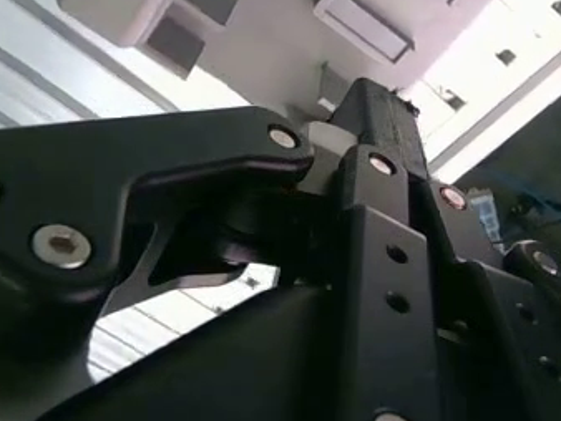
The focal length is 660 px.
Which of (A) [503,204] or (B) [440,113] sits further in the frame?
(A) [503,204]

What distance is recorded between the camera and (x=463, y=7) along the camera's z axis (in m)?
0.334

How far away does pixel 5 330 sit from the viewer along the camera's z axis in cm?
7.3

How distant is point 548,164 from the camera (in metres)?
1.309

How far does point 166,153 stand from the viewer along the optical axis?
0.096 m

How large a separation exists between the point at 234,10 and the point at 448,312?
281 mm

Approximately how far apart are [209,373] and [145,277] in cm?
3.3

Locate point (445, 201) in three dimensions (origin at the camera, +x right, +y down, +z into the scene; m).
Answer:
(0.032, -0.002, 0.124)

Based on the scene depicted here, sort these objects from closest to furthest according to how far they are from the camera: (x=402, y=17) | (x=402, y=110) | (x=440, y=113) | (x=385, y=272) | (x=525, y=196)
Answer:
(x=385, y=272) < (x=402, y=110) < (x=402, y=17) < (x=440, y=113) < (x=525, y=196)

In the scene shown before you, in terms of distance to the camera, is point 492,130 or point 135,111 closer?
point 492,130

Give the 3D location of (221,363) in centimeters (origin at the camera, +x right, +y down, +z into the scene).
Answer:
(-0.6, 1.7, 7.4)

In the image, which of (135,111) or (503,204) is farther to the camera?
(503,204)

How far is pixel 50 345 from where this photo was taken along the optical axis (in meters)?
0.075

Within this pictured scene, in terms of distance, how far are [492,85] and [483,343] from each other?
12.18 inches

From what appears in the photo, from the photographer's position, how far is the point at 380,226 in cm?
9.7

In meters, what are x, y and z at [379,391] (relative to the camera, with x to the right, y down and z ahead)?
(0.010, 0.019, 0.069)

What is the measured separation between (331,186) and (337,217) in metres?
0.014

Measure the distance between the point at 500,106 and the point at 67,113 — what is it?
265 millimetres

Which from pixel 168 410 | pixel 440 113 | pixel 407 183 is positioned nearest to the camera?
pixel 168 410

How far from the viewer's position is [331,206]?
0.111 metres

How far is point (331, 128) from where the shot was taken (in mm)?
137

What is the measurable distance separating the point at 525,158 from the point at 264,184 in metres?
1.306

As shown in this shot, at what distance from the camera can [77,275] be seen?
0.237ft
